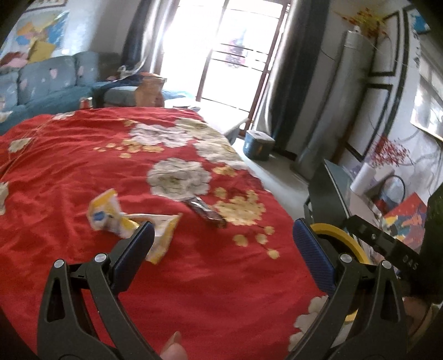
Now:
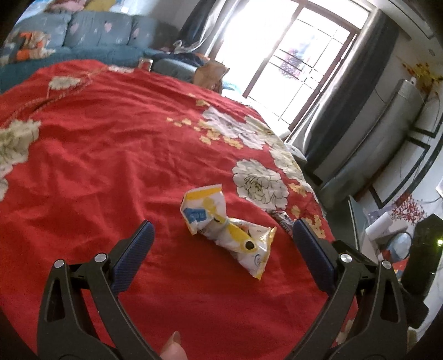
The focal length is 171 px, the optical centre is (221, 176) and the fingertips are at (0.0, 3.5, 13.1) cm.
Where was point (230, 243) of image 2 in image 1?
[125, 234]
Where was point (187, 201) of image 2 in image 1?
[94, 208]
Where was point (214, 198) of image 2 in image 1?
[110, 200]
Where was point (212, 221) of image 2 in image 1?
[109, 218]
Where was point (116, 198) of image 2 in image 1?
[55, 219]
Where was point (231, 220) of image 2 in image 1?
[128, 215]
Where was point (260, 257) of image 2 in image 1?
[155, 243]
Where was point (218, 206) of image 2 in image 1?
[114, 205]
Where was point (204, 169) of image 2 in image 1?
[121, 180]
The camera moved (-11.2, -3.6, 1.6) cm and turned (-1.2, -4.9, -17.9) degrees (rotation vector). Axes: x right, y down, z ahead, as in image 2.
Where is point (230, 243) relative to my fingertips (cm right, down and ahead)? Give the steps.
Match in image 1: (125, 234)
Lens distortion: too large to triangulate
Estimated depth ≈ 14.9 cm
Right of the camera ≈ 0.8 cm
Down from the camera ≈ 6.2 cm
Offset = (right, down, depth) - fingertips = (0.8, 6.2, 14.9) - (0.0, 3.5, 13.1) = (0.8, 2.7, 1.8) cm
If I closed now, would that point be between the fingertips? no
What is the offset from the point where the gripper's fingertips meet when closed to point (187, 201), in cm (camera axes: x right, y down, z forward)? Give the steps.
Match in image 1: (94, 208)
Lens distortion: too large to triangulate
Estimated depth ≈ 15.4 cm
Right of the camera = (x - centre x) · depth / focal length = (187 - 221) · 15.4 / 171 = -3.1 cm
Down from the camera = (y - centre y) · depth / focal length = (201 - 176) · 15.4 / 171 = 2.3 cm
Offset = (right, down, depth) - fingertips = (-3.1, 2.3, 15.4) - (0.0, 3.5, 13.1) = (-3.1, -1.2, 2.3) cm
If I closed now, would that point be between the fingertips? no
